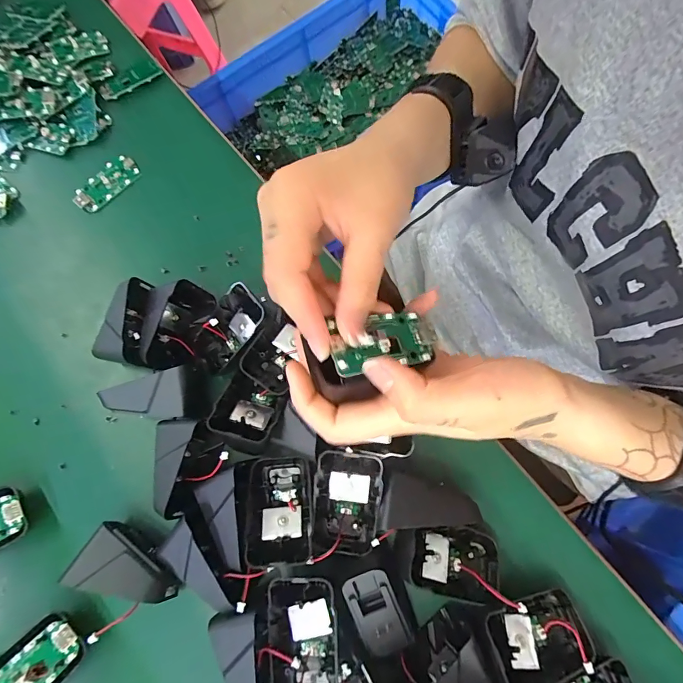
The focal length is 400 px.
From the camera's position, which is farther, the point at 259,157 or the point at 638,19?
the point at 259,157

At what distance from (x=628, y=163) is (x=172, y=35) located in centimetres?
134.4

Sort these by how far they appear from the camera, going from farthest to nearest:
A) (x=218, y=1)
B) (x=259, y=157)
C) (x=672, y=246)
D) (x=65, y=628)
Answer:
(x=218, y=1)
(x=259, y=157)
(x=65, y=628)
(x=672, y=246)

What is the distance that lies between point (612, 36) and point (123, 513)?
0.409 meters

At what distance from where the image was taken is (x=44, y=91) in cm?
38.5

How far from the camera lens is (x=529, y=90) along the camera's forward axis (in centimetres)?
22.7

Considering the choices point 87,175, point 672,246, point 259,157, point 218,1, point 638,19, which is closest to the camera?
point 638,19

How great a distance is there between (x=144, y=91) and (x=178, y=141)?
6.1 cm

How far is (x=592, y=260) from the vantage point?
0.735 ft

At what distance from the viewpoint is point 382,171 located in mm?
204

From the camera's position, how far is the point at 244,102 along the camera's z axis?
2.528 ft

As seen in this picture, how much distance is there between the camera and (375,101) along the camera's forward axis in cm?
74.4

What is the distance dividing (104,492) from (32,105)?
370 millimetres

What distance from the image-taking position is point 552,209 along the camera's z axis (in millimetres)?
245

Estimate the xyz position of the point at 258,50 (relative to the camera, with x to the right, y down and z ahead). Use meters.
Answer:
(-0.146, -0.514, 0.699)

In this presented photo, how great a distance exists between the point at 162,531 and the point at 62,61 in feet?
1.521

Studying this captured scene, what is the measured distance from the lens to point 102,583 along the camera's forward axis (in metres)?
0.254

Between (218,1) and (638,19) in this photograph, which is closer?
(638,19)

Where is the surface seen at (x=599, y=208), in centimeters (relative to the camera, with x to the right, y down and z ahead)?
(13.7, -7.1, 21.1)

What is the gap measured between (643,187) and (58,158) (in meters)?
0.473

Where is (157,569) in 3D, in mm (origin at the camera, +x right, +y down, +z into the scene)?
(-122, 151, 262)

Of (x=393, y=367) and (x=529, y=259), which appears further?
(x=529, y=259)

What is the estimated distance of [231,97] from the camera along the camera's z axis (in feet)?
2.466
